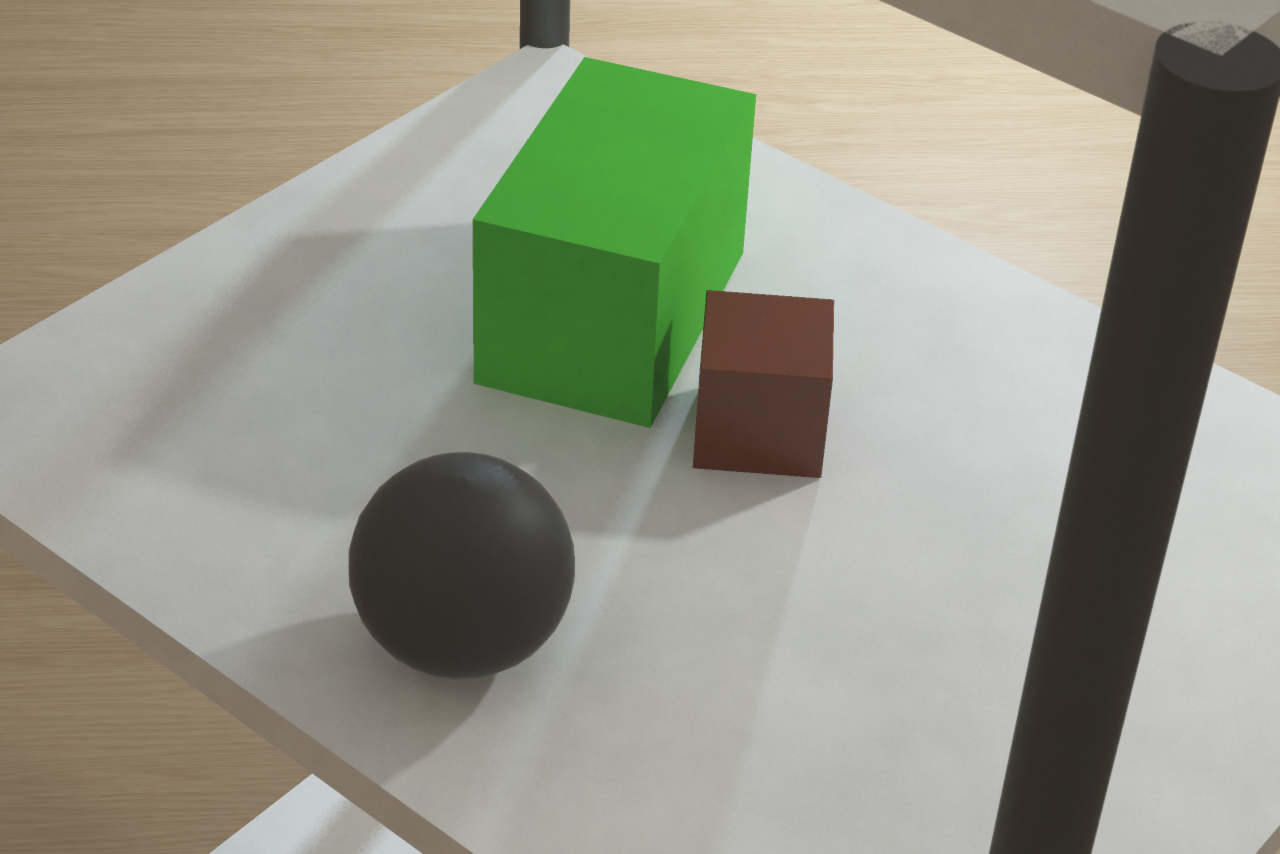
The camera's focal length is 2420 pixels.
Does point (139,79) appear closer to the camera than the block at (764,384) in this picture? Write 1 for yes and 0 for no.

0

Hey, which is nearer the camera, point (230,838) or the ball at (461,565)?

The ball at (461,565).

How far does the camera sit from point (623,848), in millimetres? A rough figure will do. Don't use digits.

Five hundred seventy-five millimetres.

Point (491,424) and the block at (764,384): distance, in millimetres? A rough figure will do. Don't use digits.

Eighty-four millimetres.

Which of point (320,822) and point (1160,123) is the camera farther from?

Point (320,822).

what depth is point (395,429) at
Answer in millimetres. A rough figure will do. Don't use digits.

Six hundred eighty-seven millimetres.

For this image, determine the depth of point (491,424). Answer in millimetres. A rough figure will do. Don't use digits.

Six hundred ninety-one millimetres.

